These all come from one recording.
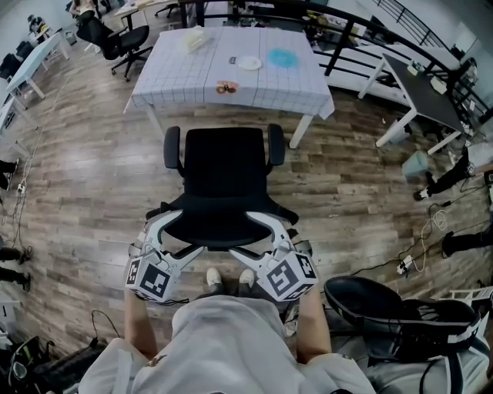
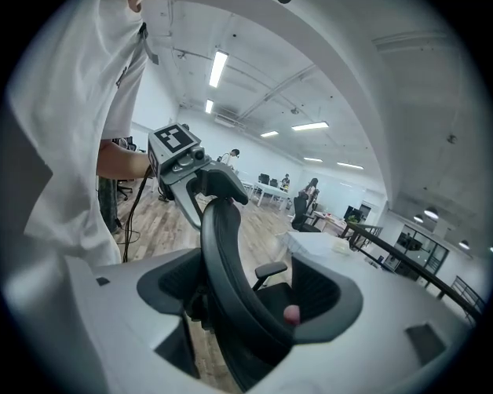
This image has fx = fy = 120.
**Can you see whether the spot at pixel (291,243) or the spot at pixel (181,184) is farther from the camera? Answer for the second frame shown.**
spot at pixel (291,243)

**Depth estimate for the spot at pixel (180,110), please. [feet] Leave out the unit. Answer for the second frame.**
13.8

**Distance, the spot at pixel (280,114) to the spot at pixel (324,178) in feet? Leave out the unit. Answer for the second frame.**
12.7

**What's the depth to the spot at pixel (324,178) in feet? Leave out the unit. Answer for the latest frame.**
17.9

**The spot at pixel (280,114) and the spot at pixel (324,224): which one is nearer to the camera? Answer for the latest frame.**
spot at pixel (324,224)

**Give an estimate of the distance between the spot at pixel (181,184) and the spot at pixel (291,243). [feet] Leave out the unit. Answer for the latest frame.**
3.3

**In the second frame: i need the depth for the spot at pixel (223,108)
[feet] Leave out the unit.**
14.1

